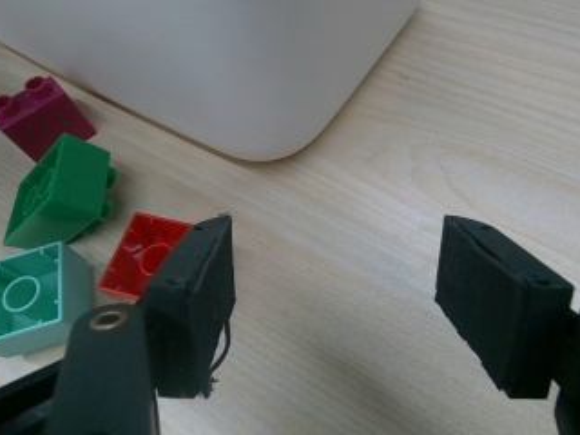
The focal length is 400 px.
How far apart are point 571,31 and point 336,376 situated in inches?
8.83

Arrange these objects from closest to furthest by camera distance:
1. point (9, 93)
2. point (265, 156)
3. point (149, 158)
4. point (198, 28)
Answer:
point (198, 28), point (265, 156), point (149, 158), point (9, 93)

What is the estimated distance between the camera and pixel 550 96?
0.627ft

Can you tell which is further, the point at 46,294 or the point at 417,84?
the point at 417,84

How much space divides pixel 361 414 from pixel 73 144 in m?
0.15

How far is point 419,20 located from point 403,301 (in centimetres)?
17.0

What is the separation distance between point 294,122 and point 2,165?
0.501 ft

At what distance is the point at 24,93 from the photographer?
180 mm

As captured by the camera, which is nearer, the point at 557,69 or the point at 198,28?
the point at 198,28

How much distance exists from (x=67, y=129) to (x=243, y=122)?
100mm

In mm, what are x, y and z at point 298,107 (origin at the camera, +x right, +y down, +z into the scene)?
(3, -42, 151)

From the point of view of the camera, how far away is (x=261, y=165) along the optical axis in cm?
18.6

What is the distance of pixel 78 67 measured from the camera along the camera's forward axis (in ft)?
0.63

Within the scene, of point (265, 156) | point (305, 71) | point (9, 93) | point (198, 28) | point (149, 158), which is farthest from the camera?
point (9, 93)

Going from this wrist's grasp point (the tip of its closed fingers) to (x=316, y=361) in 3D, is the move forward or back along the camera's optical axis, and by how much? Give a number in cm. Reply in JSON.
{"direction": "forward", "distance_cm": 3.0}

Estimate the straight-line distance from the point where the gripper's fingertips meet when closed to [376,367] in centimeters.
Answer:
5.7

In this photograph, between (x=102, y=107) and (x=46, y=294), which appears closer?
(x=46, y=294)

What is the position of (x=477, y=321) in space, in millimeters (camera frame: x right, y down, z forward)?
(40, 22, 83)

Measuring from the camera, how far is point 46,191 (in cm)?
14.7

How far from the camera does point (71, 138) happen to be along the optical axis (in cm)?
15.8

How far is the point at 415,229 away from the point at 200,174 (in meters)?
0.10

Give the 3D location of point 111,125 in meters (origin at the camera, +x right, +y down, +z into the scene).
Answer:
(-0.093, -0.048, 0.207)

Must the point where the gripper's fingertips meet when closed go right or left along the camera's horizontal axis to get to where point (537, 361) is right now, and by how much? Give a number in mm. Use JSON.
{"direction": "right", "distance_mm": 33}

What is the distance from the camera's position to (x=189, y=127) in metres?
0.18

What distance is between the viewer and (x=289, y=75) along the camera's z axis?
0.444ft

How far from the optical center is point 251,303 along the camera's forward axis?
154mm

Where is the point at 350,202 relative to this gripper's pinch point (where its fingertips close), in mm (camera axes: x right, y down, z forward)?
(14, -13, 60)
